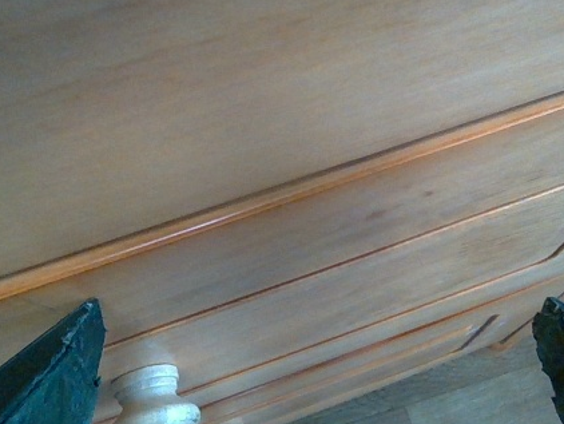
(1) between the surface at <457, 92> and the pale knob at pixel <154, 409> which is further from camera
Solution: the pale knob at pixel <154, 409>
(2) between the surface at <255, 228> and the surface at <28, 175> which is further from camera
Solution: the surface at <255, 228>
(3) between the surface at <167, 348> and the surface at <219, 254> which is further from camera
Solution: the surface at <167, 348>
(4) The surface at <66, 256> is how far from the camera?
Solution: 84 mm
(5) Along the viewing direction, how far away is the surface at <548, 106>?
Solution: 88 mm
